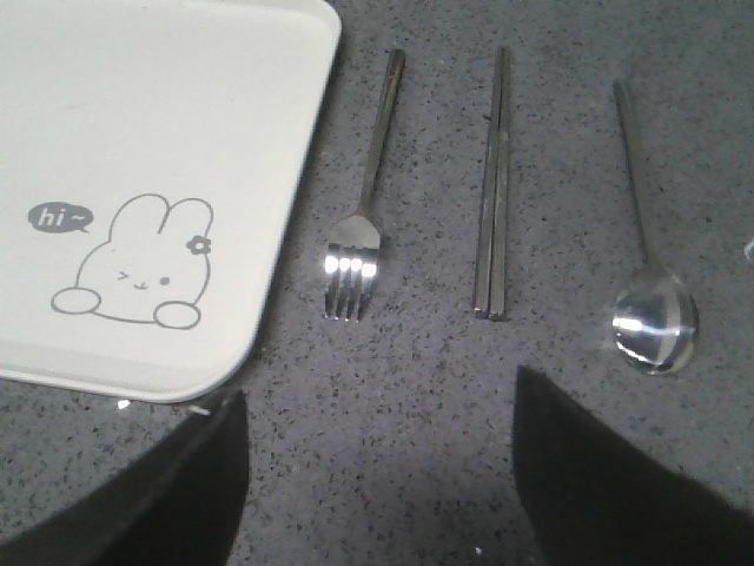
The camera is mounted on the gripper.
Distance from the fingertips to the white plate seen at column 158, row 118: 26.8 centimetres.
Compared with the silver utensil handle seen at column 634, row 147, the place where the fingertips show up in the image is lower.
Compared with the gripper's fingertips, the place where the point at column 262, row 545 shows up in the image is lower.
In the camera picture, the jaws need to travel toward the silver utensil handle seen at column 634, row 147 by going up.
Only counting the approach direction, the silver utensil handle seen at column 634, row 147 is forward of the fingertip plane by 22.3 centimetres.
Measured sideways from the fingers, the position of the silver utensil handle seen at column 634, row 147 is 13.7 centimetres to the right.
